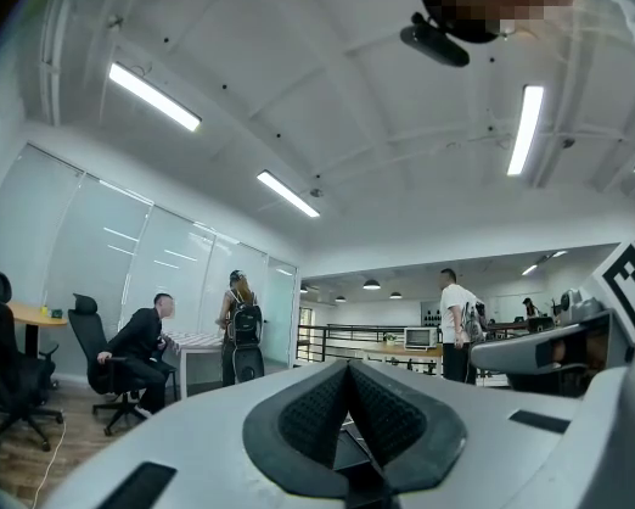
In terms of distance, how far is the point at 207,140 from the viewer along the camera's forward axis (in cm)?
262.7

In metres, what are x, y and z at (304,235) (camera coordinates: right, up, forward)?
(-0.331, 0.488, 4.751)

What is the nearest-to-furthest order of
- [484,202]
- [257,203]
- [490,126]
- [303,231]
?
1. [490,126]
2. [484,202]
3. [257,203]
4. [303,231]

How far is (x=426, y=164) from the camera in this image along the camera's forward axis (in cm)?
276.1

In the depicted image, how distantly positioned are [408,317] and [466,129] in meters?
4.580

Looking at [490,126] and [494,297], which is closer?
[490,126]

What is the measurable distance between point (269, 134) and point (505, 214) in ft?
13.735

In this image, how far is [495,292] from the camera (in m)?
3.882

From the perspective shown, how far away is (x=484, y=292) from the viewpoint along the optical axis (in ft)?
13.452

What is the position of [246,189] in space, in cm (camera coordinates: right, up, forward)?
(-141.6, 129.1, 352.9)

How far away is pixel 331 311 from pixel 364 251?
284.6cm

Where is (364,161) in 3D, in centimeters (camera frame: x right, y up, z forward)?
(78.1, 165.7, 301.1)

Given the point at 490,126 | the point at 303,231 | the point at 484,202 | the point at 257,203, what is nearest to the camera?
the point at 490,126

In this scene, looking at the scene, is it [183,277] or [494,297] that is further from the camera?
[494,297]

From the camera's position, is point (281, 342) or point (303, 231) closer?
point (281, 342)

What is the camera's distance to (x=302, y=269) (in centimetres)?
455.8

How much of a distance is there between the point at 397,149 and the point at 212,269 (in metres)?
3.567

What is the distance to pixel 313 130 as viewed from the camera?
2.600 meters

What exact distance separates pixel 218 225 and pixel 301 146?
1.902m

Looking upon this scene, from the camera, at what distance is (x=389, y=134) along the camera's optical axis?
245.1 cm

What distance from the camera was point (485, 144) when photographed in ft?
6.405

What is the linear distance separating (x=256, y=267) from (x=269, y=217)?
1.130 m

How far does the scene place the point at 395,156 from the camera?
2.790m
